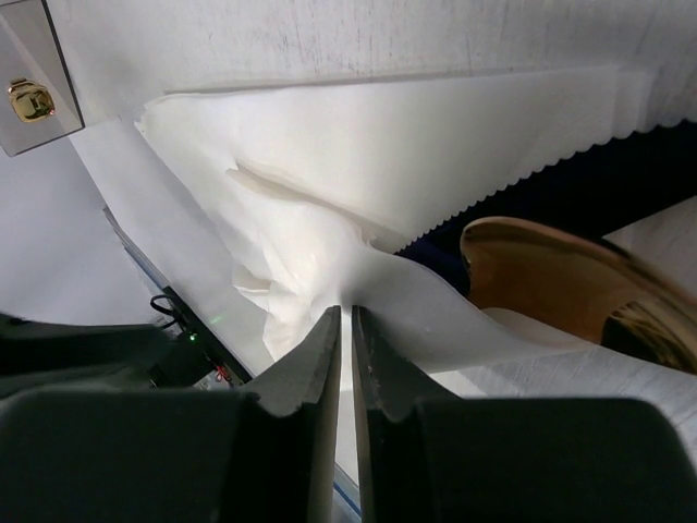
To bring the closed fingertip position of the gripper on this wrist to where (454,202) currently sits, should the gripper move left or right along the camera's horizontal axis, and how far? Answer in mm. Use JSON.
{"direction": "right", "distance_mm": 28}

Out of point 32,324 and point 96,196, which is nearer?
point 32,324

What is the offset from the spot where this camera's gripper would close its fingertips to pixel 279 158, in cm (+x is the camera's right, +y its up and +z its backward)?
(-2.4, 5.6, -0.5)

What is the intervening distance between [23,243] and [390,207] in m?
0.703

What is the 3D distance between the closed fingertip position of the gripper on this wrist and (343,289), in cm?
0.9

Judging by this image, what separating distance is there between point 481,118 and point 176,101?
0.149m

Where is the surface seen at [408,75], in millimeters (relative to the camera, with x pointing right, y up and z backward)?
(14, 41, -93)

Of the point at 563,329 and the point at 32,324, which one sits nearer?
the point at 563,329

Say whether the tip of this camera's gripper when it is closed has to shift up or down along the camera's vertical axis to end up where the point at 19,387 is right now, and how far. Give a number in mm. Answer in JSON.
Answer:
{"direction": "down", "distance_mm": 34}

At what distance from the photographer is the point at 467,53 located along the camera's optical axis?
3.14 inches

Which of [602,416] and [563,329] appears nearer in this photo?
[602,416]

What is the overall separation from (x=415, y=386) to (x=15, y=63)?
366 mm

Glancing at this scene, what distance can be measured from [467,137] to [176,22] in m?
0.129

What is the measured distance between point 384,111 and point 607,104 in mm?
52

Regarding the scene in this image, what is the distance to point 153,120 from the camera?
21.6 centimetres

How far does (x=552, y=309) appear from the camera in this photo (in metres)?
0.094

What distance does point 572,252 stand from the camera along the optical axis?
8.2cm

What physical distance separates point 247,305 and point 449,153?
236 millimetres

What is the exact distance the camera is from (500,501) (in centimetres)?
2.7

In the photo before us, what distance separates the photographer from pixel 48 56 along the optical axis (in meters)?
0.306

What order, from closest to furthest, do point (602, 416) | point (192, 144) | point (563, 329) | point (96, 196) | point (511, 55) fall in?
point (602, 416) → point (511, 55) → point (563, 329) → point (192, 144) → point (96, 196)

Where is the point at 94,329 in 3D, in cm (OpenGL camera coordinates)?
(-12.9, -3.5, -21.1)

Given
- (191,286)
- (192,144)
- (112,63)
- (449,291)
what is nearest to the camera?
(449,291)

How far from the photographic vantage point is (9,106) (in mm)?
319

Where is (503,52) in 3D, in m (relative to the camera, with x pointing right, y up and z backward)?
(0.028, 0.037, -0.075)

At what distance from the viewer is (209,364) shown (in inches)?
20.20

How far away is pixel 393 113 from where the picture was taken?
0.339 ft
